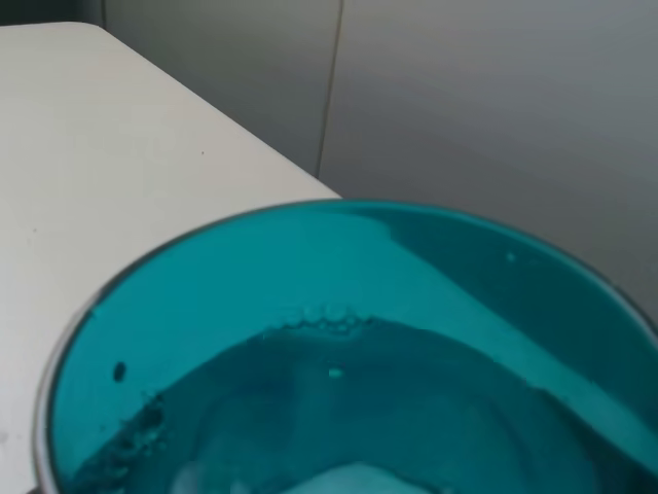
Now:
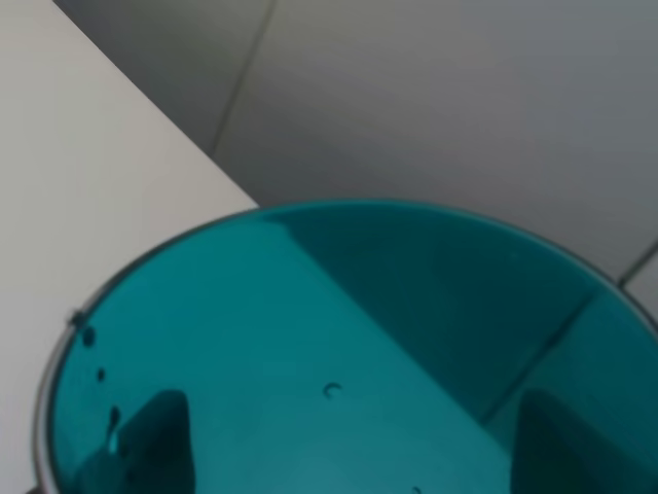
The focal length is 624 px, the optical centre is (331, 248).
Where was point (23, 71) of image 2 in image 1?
[90, 114]
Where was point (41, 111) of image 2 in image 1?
[109, 148]
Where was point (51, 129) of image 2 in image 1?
[120, 164]
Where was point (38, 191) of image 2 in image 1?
[106, 229]
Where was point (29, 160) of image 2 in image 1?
[96, 199]
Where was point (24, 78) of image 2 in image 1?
[91, 120]
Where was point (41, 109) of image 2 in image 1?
[109, 147]
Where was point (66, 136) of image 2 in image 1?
[135, 168]
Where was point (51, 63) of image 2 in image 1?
[119, 100]
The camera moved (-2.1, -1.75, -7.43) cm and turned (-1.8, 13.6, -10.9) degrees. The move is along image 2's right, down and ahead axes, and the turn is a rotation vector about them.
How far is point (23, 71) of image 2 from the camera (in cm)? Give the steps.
In image 1: (90, 114)
Lens distortion: small
With the camera's turn undone = (90, 114) rotated by (1.8, -13.6, 10.9) degrees = (-66, 10)
Disparity in x = -66 - 23 = -89 px
Pixels from centre = -66 - 331 = -397 px
Depth = (focal length * move right - pixels from centre * move ahead) / disparity = (624 * (-2.1) - (-397) * (-7.43)) / (-89) = (-1310.4 - 2949.71) / (-89) = -4260.11 / (-89) = 47.9 cm
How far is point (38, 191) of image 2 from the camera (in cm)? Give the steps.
In image 1: (106, 229)
Lens distortion: small
With the camera's turn undone = (106, 229) rotated by (1.8, -13.6, 10.9) degrees = (-70, 143)
Disparity in x = -70 - 38 = -108 px
Pixels from centre = -70 - 331 = -401 px
Depth = (focal length * move right - pixels from centre * move ahead) / disparity = (624 * (-2.1) - (-401) * (-7.43)) / (-108) = (-1310.4 - 2979.43) / (-108) = -4289.83 / (-108) = 39.7 cm
